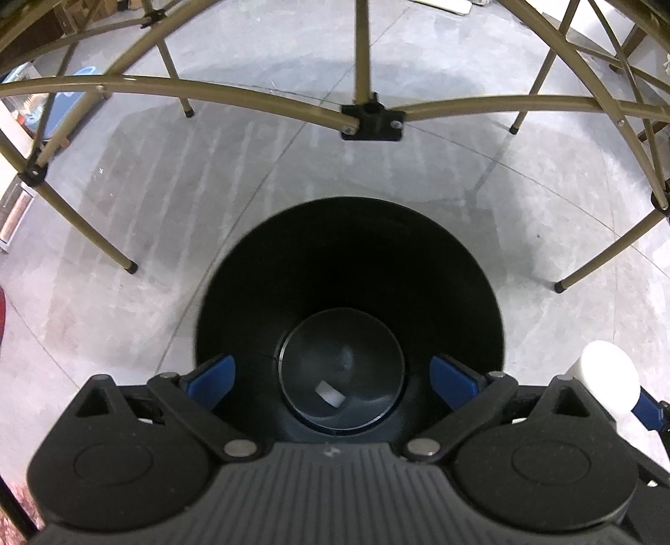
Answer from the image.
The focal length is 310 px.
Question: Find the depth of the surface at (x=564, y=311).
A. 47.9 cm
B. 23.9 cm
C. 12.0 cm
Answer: A.

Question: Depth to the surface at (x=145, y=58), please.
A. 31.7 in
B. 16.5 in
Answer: A.

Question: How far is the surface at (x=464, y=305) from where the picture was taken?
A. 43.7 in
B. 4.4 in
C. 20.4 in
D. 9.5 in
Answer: D.

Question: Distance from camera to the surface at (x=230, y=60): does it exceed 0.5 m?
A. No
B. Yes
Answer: B.

